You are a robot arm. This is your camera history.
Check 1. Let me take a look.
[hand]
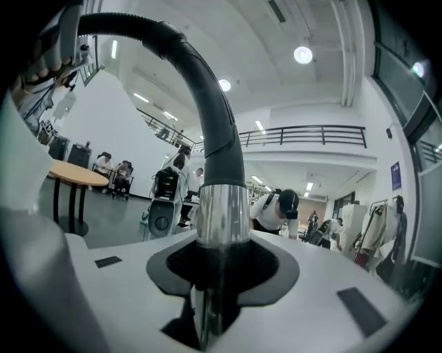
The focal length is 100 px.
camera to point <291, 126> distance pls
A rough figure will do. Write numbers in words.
three hundred centimetres
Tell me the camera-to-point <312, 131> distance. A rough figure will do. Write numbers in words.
two hundred fifty-two centimetres
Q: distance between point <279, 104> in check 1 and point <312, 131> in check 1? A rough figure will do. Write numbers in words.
one hundred ninety-seven centimetres
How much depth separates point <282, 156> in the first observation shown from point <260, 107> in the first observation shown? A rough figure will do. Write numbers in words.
one hundred thirty-three centimetres
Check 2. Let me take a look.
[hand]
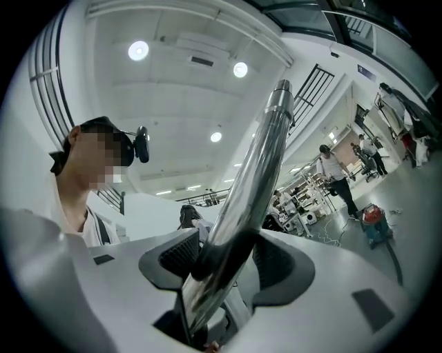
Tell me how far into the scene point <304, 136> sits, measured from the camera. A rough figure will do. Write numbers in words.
two hundred eighty-one centimetres
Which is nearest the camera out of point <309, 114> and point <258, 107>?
point <309, 114>
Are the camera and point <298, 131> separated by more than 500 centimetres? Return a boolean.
false
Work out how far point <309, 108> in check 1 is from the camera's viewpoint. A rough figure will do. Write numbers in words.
two hundred seventy-six centimetres
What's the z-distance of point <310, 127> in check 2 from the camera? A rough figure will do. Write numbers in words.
two hundred fifty-six centimetres
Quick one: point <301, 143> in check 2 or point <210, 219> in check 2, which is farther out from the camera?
point <210, 219> in check 2
